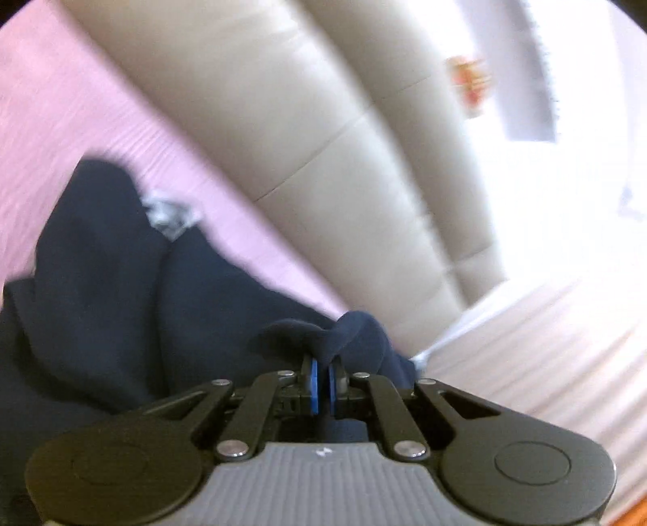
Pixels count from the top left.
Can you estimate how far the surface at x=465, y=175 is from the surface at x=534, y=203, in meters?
0.674 m
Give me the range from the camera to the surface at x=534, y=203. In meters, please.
1.093 m
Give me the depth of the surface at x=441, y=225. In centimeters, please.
85.1 cm
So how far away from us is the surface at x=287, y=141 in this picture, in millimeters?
520 mm
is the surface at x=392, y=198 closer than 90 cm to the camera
yes
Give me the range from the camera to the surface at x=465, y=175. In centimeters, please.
73.8 cm
